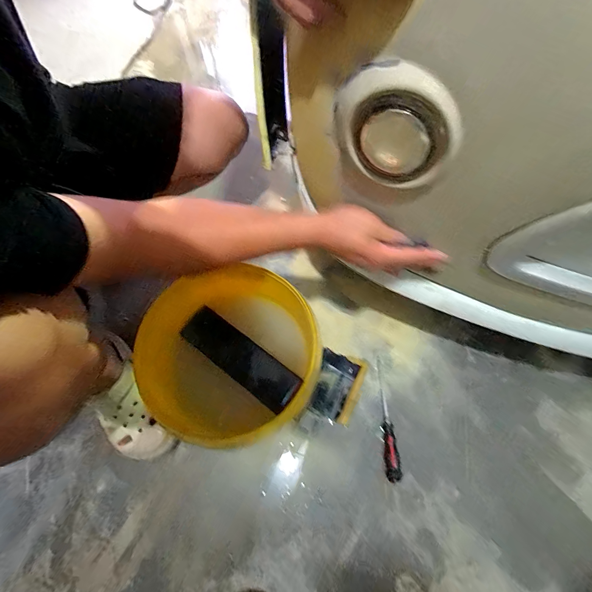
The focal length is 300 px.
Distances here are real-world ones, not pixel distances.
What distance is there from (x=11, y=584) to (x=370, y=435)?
2.061 ft

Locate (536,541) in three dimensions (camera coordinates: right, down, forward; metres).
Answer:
(0.416, 0.424, 0.521)

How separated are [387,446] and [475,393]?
220mm

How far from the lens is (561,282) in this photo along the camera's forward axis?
1.136 feet

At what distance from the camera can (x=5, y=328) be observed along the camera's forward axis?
0.224 metres

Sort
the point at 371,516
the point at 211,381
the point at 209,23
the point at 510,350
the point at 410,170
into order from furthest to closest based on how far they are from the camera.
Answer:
1. the point at 209,23
2. the point at 510,350
3. the point at 371,516
4. the point at 211,381
5. the point at 410,170

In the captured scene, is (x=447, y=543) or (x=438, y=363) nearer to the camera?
(x=447, y=543)

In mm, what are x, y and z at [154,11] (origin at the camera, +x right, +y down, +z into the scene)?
(-560, -1126, 1193)

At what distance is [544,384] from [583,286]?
0.384m

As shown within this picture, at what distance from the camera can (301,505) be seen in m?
0.566

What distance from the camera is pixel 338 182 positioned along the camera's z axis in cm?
37.8

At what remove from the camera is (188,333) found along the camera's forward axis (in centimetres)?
52.0

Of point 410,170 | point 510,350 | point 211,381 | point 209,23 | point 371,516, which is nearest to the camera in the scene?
point 410,170

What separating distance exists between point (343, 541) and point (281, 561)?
0.371 ft

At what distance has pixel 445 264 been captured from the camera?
0.402 metres

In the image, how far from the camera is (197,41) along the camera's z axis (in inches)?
49.20

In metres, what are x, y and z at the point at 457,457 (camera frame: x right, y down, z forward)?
(0.312, 0.310, 0.580)

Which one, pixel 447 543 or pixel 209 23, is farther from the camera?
pixel 209 23

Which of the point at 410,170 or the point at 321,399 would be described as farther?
the point at 321,399

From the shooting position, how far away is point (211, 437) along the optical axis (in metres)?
0.419

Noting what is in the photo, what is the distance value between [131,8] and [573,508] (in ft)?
8.848

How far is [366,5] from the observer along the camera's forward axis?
21.8 centimetres

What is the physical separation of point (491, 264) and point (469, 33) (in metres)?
0.239
